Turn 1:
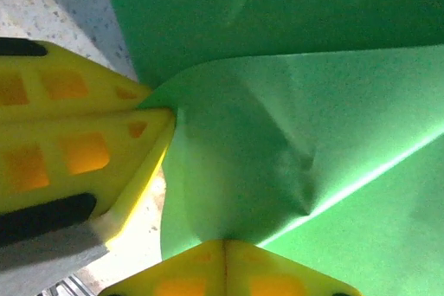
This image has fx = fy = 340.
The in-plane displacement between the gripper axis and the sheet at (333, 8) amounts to 1.8 cm right and 6.6 cm up.
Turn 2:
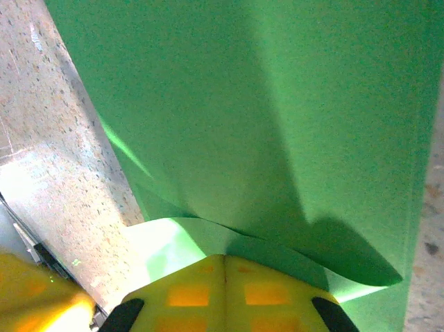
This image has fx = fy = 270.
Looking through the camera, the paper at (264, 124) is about 5.9 cm away.
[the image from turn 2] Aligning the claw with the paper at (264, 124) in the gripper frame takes 0.8 cm right and 5.5 cm up.
